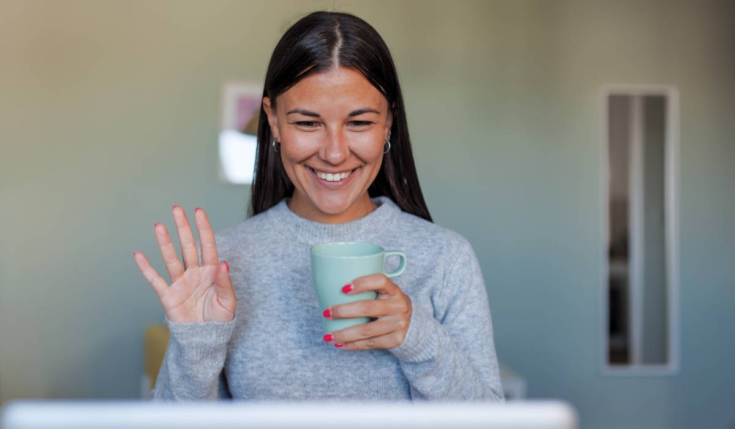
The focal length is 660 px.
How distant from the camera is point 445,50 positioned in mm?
3543

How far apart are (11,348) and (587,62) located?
11.3 ft

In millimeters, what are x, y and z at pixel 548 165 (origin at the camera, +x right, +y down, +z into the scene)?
(991, -267, 3590)

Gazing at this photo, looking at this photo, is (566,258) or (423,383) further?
(566,258)

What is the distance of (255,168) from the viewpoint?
1406mm

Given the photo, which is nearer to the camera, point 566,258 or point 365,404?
point 365,404

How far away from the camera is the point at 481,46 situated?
3.56 metres

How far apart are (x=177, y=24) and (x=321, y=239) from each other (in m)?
2.57

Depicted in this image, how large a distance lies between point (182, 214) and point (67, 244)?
276 cm

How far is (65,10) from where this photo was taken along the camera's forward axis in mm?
3414

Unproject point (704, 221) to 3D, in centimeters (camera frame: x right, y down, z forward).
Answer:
(188, 4, 366)

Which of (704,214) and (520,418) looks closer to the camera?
(520,418)

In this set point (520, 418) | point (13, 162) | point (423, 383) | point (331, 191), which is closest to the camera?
point (520, 418)

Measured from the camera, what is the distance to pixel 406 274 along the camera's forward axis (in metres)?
1.25

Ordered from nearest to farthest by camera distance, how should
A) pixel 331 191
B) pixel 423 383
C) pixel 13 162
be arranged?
pixel 423 383, pixel 331 191, pixel 13 162

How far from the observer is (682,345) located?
3668mm

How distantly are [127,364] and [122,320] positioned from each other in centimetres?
25

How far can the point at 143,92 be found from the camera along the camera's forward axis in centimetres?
345

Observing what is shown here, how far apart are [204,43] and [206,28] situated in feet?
0.27

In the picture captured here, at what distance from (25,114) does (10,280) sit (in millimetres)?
870

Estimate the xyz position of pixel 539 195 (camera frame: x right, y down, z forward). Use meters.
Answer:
(0.94, -0.10, 3.60)

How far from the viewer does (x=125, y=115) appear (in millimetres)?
3449

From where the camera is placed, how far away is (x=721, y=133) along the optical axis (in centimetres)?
365
